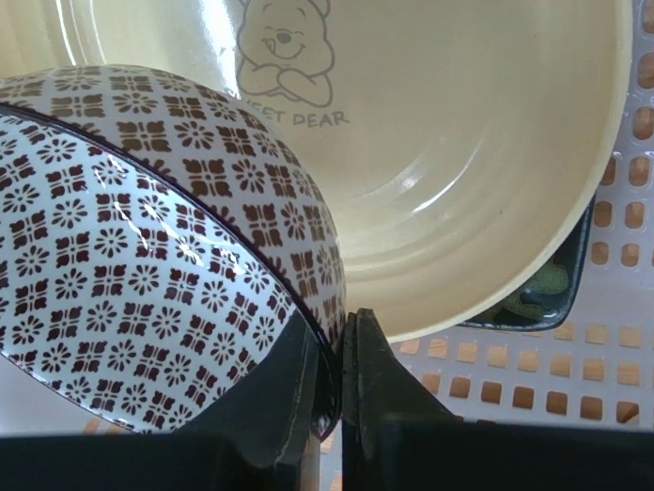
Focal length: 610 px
proximity winner the yellow plate at column 441, row 122 vs the grey-patterned bowl at column 116, row 263	The grey-patterned bowl
distance camera to point column 368, row 214	227 mm
point column 617, row 213 depth from viewpoint	199 mm
spatial distance the grey-patterned bowl at column 116, row 263 to the yellow plate at column 441, row 122	113 mm
closer: point column 215, row 416 or point column 11, row 423	Point column 215, row 416
point column 54, row 412 observed depth	237 mm
point column 185, row 477 depth value	33 mm
